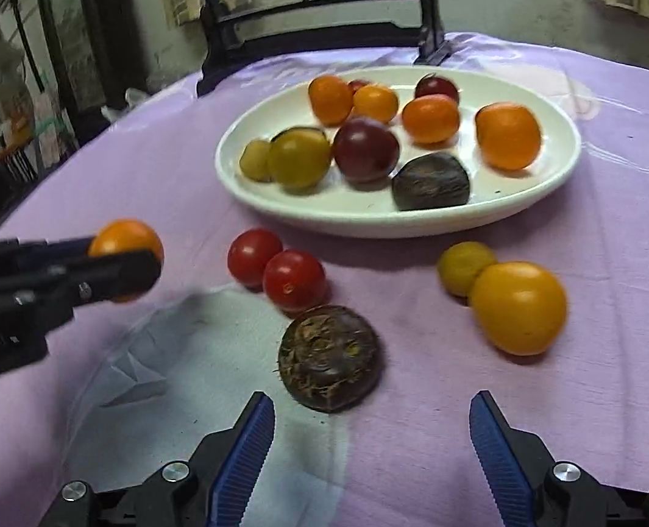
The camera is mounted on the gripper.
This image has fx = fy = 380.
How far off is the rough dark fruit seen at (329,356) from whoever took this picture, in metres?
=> 0.135 m.
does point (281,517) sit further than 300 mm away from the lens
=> No.
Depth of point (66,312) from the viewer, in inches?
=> 4.2 in.
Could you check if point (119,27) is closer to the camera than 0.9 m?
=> No.
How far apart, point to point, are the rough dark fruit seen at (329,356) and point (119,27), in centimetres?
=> 172.4 cm.
